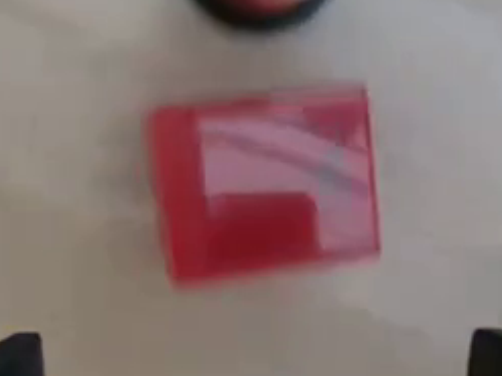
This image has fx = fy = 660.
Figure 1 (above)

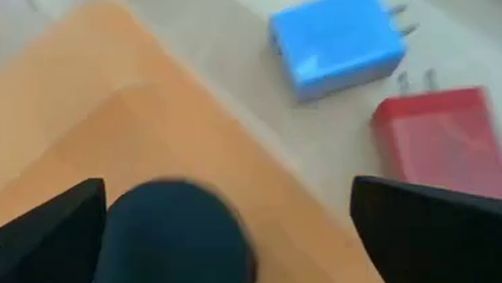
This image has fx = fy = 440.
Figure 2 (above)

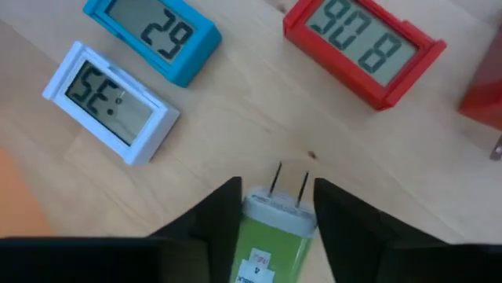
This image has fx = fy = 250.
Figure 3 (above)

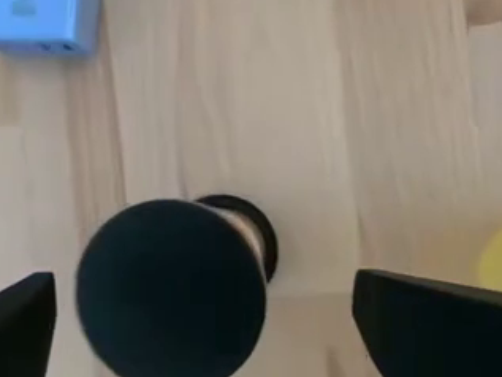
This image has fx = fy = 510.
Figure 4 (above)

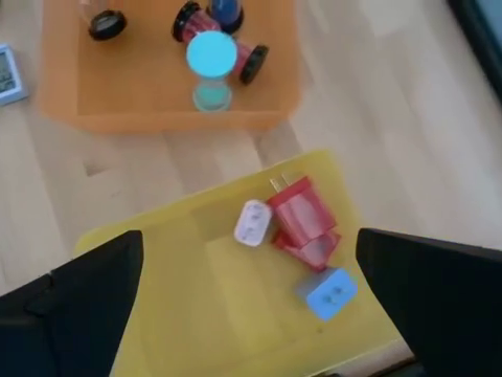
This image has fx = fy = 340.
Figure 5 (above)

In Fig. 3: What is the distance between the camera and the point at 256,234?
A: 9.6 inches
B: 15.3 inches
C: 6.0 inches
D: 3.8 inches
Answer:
D
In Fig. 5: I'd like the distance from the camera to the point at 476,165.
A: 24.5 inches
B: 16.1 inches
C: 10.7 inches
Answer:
B
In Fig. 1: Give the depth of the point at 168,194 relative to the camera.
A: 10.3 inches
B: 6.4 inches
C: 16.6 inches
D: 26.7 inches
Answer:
B
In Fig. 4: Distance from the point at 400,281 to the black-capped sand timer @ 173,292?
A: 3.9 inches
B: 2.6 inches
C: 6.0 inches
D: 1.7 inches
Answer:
D
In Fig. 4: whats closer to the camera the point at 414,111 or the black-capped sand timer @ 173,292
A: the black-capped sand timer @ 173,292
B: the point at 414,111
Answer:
A
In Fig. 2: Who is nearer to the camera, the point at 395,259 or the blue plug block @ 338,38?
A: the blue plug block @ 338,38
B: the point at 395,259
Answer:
B
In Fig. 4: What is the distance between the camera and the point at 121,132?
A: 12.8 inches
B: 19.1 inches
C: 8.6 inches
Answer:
C
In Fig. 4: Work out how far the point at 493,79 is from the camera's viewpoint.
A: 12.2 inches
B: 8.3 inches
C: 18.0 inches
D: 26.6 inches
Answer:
B
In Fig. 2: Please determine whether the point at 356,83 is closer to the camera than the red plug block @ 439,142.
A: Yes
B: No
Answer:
B
